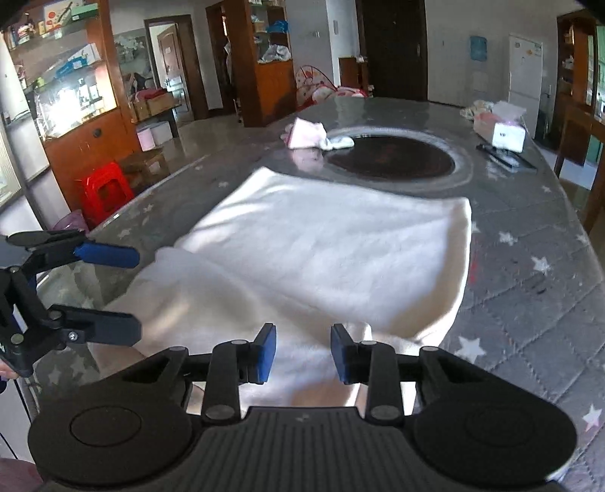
**Is the spot at x=350, y=351 farther from the camera than the spot at x=458, y=209? (yes/no)**
No

**Is the spot at x=324, y=288 farther from the camera than the spot at x=480, y=357? (yes/no)**
Yes

**Is the spot at x=446, y=363 farther from the camera than the spot at x=482, y=102? (yes/no)**
No

